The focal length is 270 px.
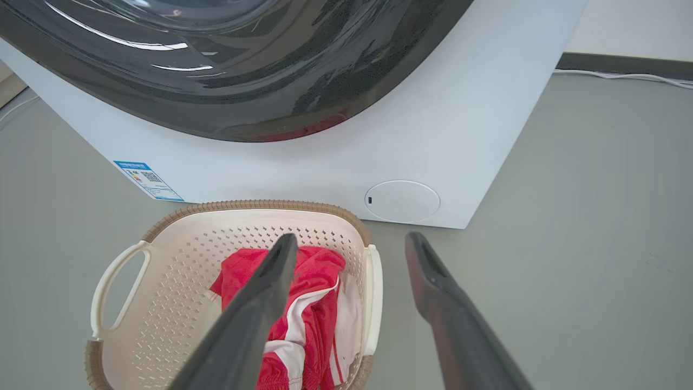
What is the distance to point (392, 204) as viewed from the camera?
40.9 centimetres

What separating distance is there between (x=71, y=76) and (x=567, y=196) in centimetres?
70.6

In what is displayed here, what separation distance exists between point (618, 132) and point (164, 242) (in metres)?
0.832

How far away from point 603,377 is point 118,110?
0.697 m

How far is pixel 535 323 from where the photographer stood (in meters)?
0.359

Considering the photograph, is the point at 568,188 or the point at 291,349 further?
the point at 568,188

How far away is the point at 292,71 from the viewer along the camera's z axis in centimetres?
21.4

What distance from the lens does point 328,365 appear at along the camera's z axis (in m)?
0.310

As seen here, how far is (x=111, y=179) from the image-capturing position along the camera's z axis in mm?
620

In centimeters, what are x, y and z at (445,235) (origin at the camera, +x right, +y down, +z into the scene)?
(16.6, 6.9, 44.3)

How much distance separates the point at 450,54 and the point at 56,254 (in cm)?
78.8

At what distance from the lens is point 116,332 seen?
283 millimetres

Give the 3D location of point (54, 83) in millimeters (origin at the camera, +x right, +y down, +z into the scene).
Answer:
(-352, -134, 301)

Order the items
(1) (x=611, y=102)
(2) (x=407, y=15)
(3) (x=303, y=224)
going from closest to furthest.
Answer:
(2) (x=407, y=15), (3) (x=303, y=224), (1) (x=611, y=102)

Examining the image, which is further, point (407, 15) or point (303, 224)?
point (303, 224)

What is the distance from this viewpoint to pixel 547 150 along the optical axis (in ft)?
1.679

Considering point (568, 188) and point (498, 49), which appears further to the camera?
point (568, 188)

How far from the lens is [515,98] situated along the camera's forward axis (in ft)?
0.743

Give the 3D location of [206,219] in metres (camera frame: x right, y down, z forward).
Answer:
(-0.194, 0.035, 0.368)

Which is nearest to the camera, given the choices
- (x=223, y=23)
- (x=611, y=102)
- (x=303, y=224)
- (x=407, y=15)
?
(x=407, y=15)

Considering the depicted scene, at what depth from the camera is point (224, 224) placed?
0.379m

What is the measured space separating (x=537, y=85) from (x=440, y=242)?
28.0cm

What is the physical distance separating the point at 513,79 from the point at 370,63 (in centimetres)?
12.2
